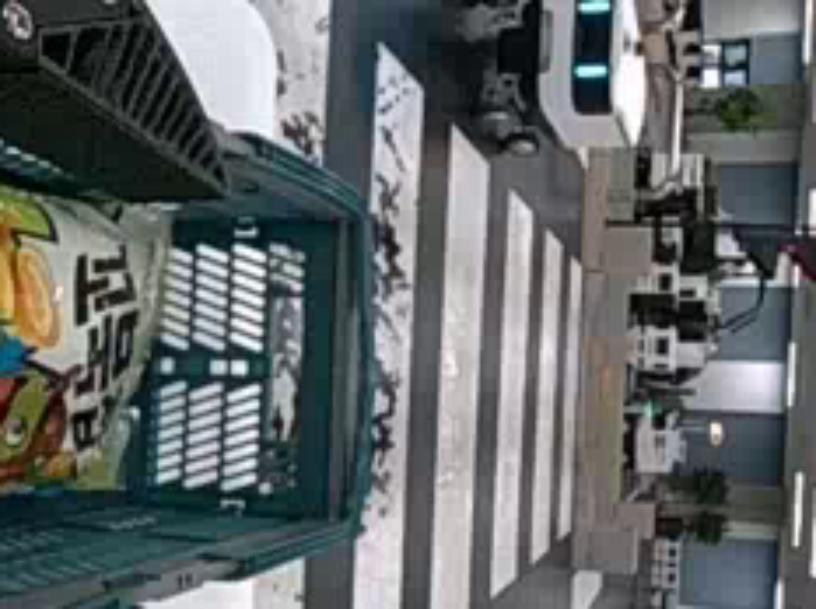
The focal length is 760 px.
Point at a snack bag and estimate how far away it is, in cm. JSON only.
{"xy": [19, 278], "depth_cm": 33.5}
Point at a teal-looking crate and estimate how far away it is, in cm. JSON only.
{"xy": [260, 474], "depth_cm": 48.2}
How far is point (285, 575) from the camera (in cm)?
208.7
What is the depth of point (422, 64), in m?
2.824
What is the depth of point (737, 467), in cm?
1313.5
